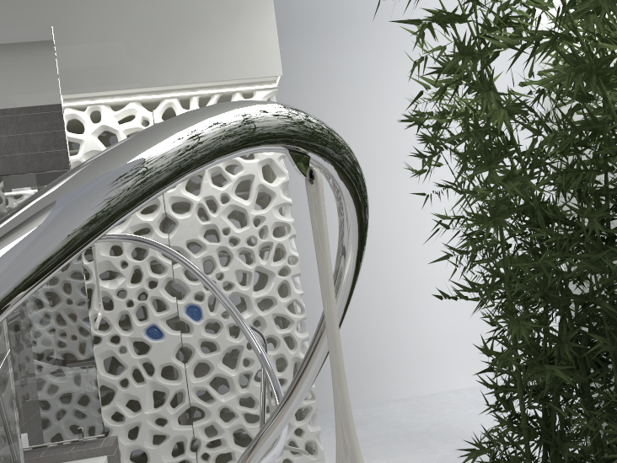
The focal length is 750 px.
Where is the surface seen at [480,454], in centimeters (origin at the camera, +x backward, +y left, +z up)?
(-331, -77, -100)

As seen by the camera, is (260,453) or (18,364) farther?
(18,364)

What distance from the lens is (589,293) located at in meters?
3.18

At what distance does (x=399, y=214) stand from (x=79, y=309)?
17.5 ft

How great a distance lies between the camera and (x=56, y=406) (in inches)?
141

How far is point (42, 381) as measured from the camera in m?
3.57

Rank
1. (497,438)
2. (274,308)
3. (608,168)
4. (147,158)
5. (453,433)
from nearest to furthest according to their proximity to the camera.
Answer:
(147,158)
(608,168)
(497,438)
(274,308)
(453,433)

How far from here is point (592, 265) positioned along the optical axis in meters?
3.05

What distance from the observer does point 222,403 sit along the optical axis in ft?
19.3

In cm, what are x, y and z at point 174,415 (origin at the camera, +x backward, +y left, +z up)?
(-584, 104, -144)

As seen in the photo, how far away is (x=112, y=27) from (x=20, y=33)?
1.96 m

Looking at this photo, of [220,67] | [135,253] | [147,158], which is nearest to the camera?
[147,158]

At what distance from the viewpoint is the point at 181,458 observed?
583 cm

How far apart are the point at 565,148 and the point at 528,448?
1426 mm

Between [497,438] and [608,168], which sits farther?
[497,438]

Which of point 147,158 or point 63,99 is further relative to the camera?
point 63,99

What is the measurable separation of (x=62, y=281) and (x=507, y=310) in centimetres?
208

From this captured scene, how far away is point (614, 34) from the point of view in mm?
2530

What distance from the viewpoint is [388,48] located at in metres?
8.54

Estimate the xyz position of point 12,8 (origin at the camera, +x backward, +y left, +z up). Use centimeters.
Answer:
(-542, 210, 158)

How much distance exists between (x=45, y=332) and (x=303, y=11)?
5796mm

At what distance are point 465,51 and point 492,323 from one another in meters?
2.33

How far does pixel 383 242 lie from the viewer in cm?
843
